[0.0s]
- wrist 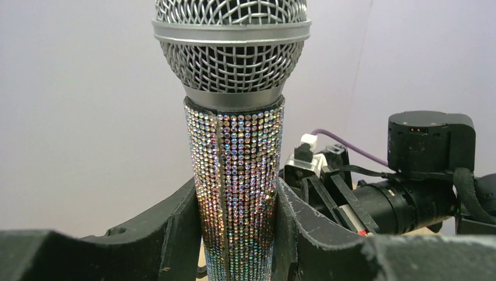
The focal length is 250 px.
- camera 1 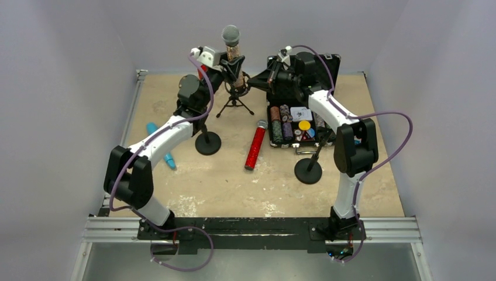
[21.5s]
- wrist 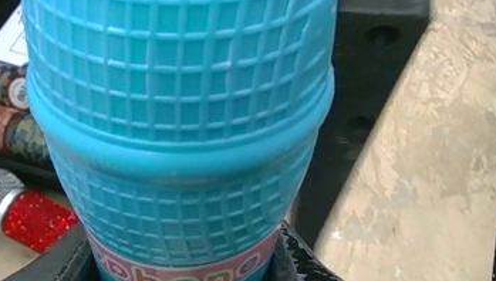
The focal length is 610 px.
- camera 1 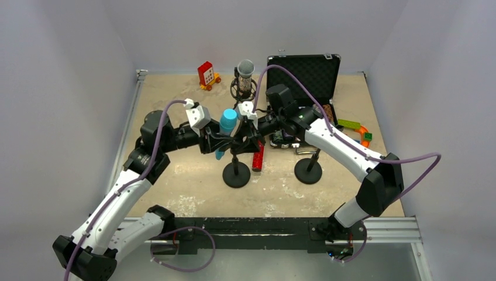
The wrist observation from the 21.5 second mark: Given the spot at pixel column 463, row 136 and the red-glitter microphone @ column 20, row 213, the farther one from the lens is the spot at pixel column 463, row 136.
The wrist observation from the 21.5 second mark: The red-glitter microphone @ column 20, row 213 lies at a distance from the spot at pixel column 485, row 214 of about 37 centimeters.
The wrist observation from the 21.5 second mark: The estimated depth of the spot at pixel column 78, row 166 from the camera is 8 centimeters.
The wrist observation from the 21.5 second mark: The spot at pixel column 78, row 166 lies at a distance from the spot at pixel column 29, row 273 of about 3 centimeters.
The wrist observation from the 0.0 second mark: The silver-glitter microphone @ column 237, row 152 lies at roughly 9 centimeters from the camera.
